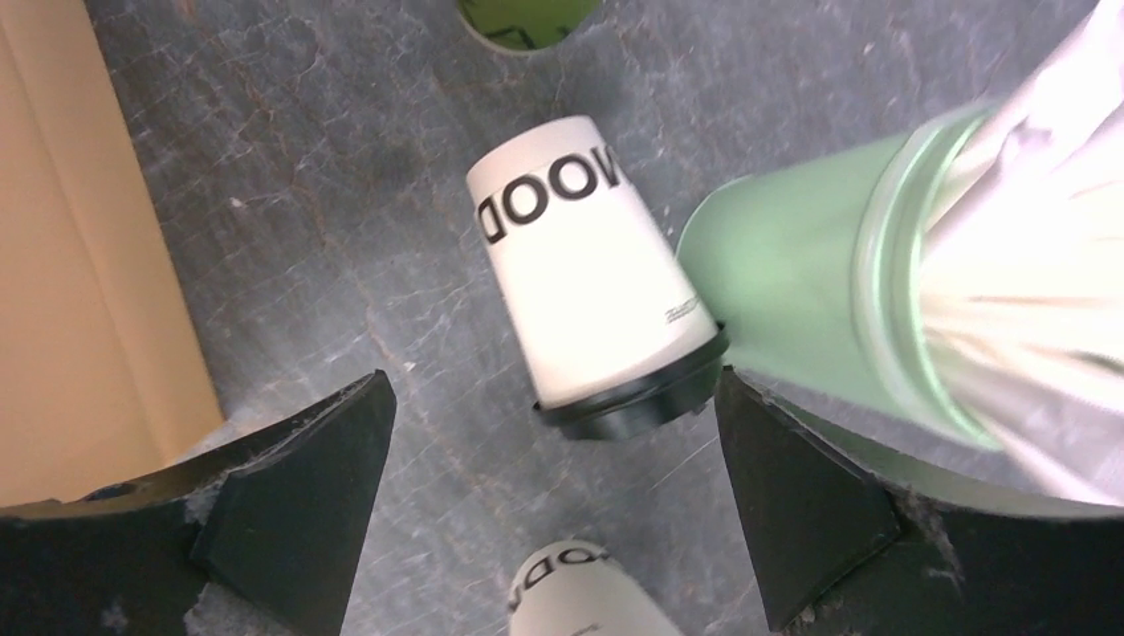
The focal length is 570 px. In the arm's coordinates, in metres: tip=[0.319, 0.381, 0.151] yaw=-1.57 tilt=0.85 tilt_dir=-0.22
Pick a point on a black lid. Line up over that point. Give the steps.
Black lid: at (634, 407)
Going straight down, the gripper lands at: (488, 337)
Error right in the picture ≈ 0.042 m
Error up in the picture ≈ -0.018 m
Picture right, in the arm's axes = (cos(yaw), sin(yaw)) = (cos(-1.57), sin(-1.57)) = (0.001, -1.000)
Picture up, in the arm's axes = (-sin(yaw), cos(yaw)) = (1.000, 0.001)
Move = error right × picture right + error up × picture up = 0.042 × (0.001, -1.000) + (-0.018) × (1.000, 0.001) = (-0.018, -0.042) m
New position = tip + move = (0.319, 0.381) + (-0.018, -0.042) = (0.301, 0.339) m
Length of the move = √((-0.018)² + (-0.042)²) = 0.046 m
Already lined up (within 0.02 m)? 0.046 ≥ 0.02, so no
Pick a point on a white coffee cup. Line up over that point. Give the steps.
White coffee cup: at (610, 317)
Going straight down, the gripper lands at: (488, 337)
Error right in the picture ≈ 0.036 m
Error up in the picture ≈ 0.014 m
Picture right, in the arm's axes = (cos(yaw), sin(yaw)) = (cos(-1.57), sin(-1.57)) = (0.001, -1.000)
Picture up, in the arm's axes = (-sin(yaw), cos(yaw)) = (1.000, 0.001)
Move = error right × picture right + error up × picture up = 0.036 × (0.001, -1.000) + 0.014 × (1.000, 0.001) = (0.014, -0.036) m
New position = tip + move = (0.319, 0.381) + (0.014, -0.036) = (0.333, 0.345) m
Length of the move = √(0.014² + (-0.036)²) = 0.039 m
Already lined up (within 0.02 m)? 0.039 ≥ 0.02, so no
